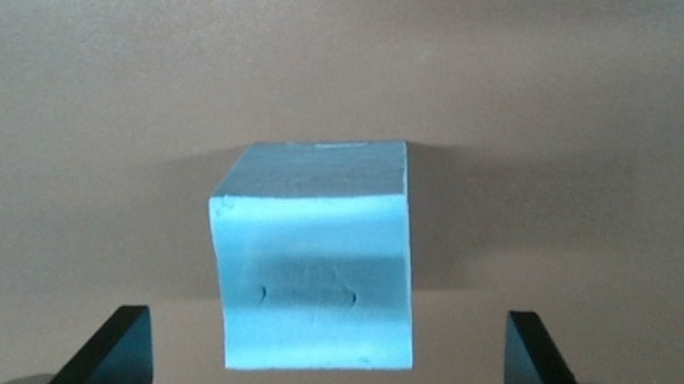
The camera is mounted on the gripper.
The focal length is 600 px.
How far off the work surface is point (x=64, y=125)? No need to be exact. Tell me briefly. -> It's 0.00 metres up.
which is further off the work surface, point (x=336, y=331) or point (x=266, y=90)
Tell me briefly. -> It's point (x=336, y=331).
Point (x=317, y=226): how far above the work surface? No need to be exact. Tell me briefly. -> It's 0.05 metres up.
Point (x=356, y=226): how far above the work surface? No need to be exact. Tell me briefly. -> Its height is 0.05 metres.
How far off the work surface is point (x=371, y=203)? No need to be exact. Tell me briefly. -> Its height is 0.05 metres.
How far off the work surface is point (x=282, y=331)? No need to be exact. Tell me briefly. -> It's 0.06 metres up.
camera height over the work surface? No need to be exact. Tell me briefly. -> The camera is at 0.22 metres.
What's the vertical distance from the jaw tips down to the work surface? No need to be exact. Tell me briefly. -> The drop is 0.07 metres.
